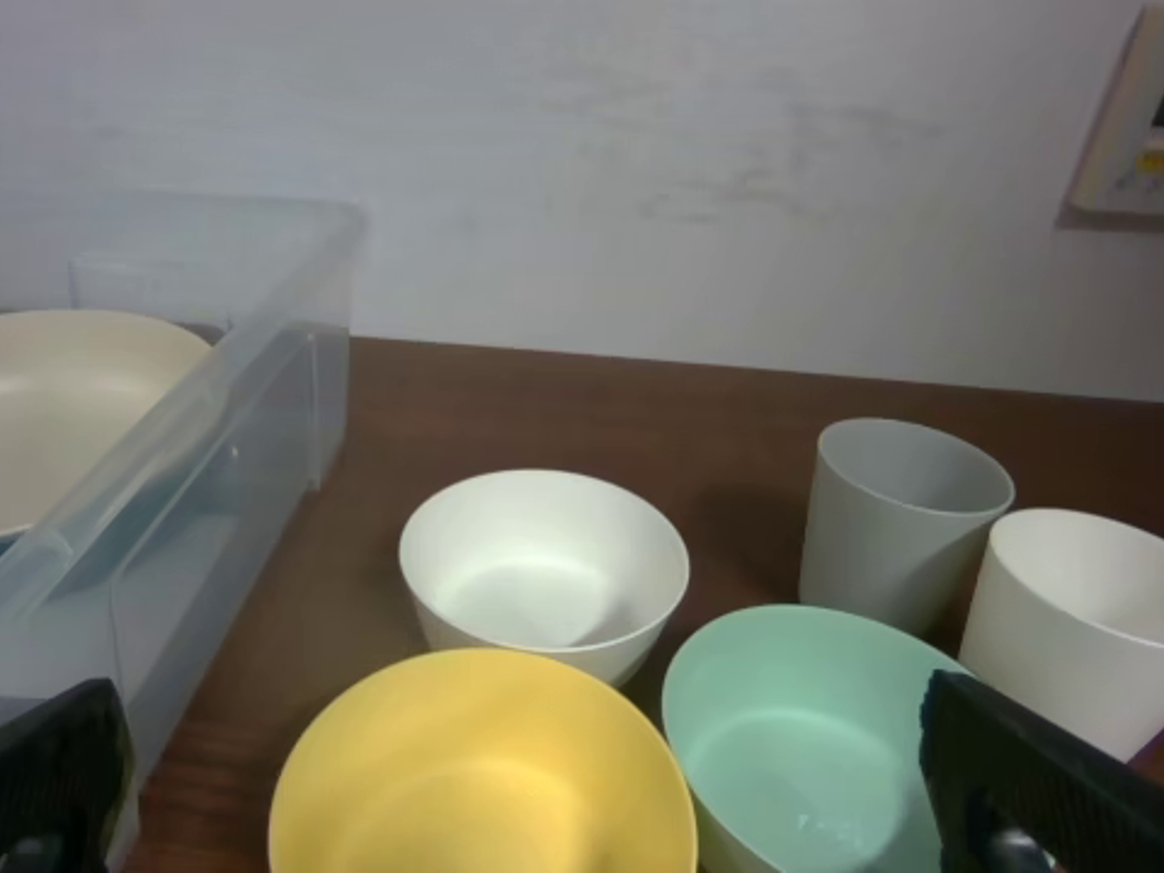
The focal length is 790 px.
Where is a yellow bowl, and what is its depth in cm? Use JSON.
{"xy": [478, 765], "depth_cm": 27.9}
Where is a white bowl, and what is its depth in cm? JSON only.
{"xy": [544, 558], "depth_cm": 38.0}
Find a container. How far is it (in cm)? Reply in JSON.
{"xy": [107, 602], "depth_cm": 21.6}
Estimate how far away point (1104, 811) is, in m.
0.07
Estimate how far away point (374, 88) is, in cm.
54.2
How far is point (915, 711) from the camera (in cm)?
28.9
